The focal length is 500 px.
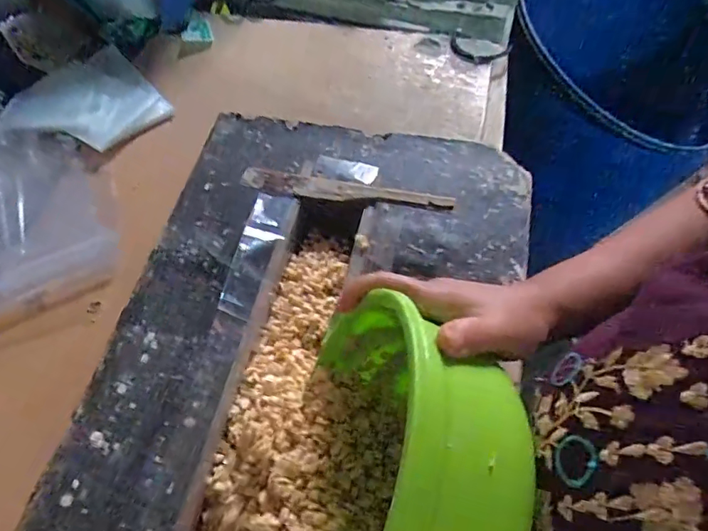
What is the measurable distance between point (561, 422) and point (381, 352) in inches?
5.87

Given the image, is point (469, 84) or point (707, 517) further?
point (469, 84)

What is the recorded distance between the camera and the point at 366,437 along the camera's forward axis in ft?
1.204

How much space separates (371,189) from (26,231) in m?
0.413

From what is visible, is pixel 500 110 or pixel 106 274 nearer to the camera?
pixel 106 274

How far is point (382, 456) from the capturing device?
368mm

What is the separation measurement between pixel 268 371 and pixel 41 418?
240mm

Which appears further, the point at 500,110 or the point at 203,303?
the point at 500,110

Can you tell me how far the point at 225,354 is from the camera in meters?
0.472

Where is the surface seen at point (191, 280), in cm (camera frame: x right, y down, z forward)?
(-17.0, 1.6, 52.2)

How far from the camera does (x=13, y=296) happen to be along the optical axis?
53.0cm

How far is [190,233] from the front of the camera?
0.556m

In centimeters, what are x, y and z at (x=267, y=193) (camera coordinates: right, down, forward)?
(-9.1, -7.4, 53.0)

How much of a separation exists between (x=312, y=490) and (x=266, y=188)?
0.310 meters

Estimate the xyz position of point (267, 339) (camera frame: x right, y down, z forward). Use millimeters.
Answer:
(-79, 69, 456)

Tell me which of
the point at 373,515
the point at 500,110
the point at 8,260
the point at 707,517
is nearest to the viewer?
the point at 707,517

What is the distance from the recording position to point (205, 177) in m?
0.603

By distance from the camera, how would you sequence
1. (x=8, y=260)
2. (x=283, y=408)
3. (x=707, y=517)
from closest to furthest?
(x=707, y=517), (x=283, y=408), (x=8, y=260)

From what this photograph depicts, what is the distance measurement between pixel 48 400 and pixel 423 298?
0.397 m

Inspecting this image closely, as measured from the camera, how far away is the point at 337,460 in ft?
1.147

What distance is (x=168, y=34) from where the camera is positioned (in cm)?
76.0

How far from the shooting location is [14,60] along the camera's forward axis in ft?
2.317

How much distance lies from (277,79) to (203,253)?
314mm
